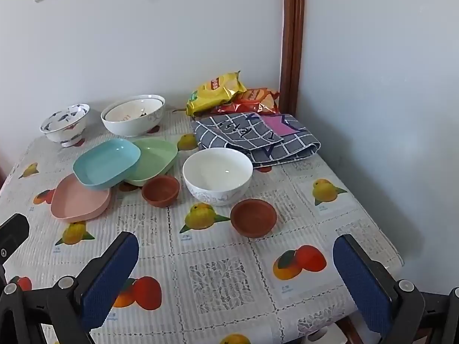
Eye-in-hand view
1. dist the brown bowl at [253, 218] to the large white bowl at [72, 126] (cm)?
Roughly 54.4 centimetres in a straight line.
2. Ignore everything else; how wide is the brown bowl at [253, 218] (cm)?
roughly 7.2 centimetres
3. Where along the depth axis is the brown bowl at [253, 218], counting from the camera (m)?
It's 0.361 metres away.
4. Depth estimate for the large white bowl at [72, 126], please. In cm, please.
51.6 centimetres from the camera.
